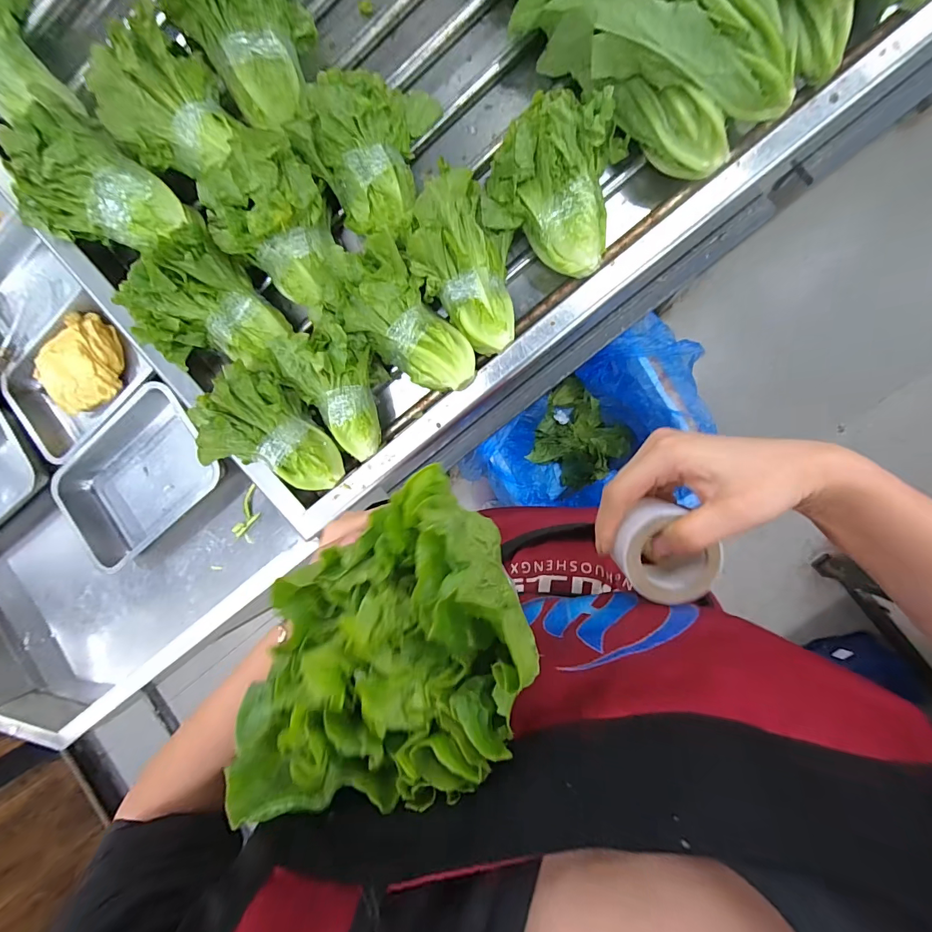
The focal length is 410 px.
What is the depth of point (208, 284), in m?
0.443
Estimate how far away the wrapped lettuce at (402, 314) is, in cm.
49.2
